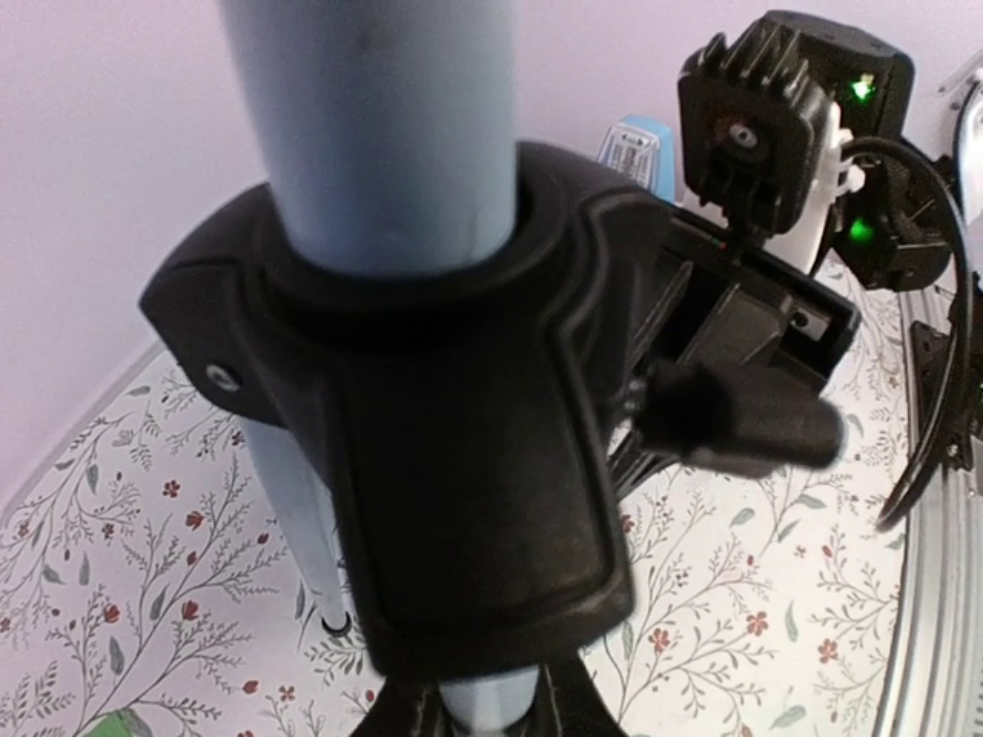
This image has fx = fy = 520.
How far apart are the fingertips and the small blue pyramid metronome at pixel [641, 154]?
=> 0.335 meters away.
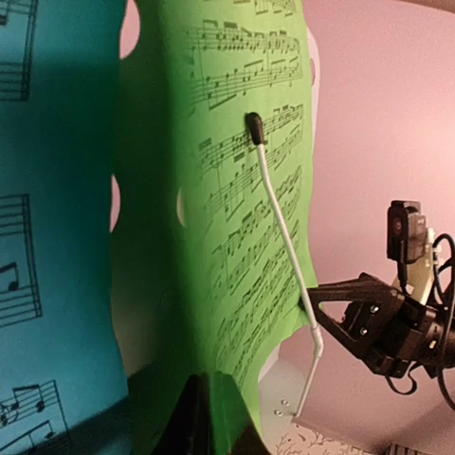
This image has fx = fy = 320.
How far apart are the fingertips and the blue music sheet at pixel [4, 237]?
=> 0.076 meters away.
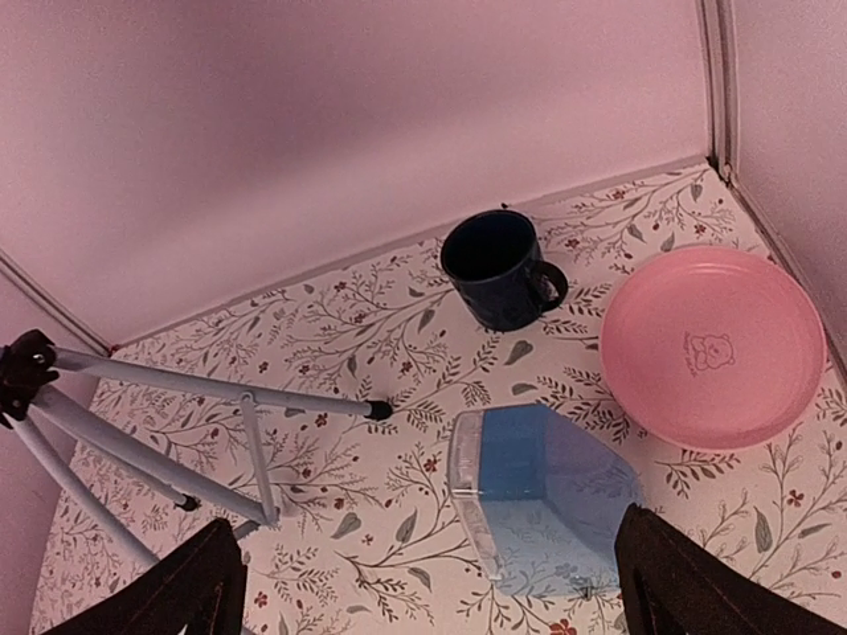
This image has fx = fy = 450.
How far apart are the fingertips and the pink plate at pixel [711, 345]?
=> 0.339 meters away.
